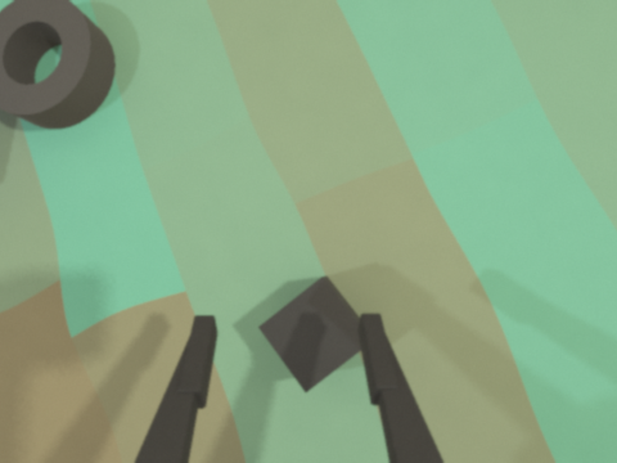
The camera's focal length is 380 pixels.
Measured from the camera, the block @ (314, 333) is 14 centimetres away.
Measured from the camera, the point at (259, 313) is 17 centimetres away.
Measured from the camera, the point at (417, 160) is 17 centimetres away.
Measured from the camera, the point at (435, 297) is 16 centimetres away.
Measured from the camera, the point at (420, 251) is 17 centimetres away.
